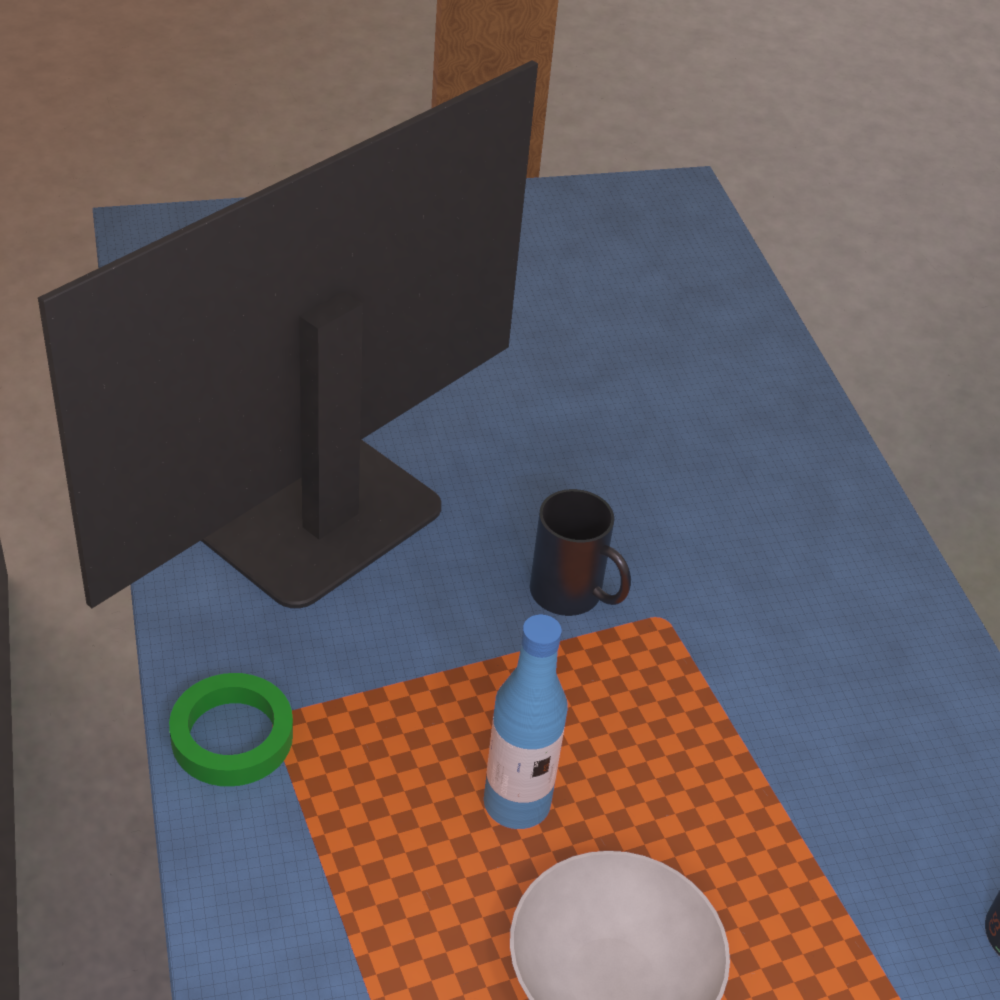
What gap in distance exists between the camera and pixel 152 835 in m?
2.10

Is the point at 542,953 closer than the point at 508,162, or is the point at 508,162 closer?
the point at 542,953

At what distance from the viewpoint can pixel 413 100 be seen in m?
3.50

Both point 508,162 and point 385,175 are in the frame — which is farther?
point 508,162

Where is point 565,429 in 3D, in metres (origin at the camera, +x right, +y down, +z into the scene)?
(0.073, -0.079, 1.751)

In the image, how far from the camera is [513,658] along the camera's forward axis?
1506mm

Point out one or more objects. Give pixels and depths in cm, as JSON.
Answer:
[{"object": "mug", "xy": [571, 562], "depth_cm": 149.9}, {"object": "monitor", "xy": [290, 354], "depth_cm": 143.3}]

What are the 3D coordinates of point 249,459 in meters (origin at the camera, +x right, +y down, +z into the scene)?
(-0.235, -0.038, 1.471)

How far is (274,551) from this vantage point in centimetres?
157.1

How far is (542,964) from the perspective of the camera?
126.3 centimetres

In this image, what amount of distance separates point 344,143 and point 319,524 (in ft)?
6.40

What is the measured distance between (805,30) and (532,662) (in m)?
3.03

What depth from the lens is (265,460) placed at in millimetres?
1491

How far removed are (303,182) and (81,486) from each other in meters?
0.32

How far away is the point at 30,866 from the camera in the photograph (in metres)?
2.05

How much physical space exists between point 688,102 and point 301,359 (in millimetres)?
2363

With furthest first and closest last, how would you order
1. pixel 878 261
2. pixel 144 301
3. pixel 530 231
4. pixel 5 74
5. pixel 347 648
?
pixel 5 74, pixel 878 261, pixel 530 231, pixel 347 648, pixel 144 301

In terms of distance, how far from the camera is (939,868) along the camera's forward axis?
4.510ft
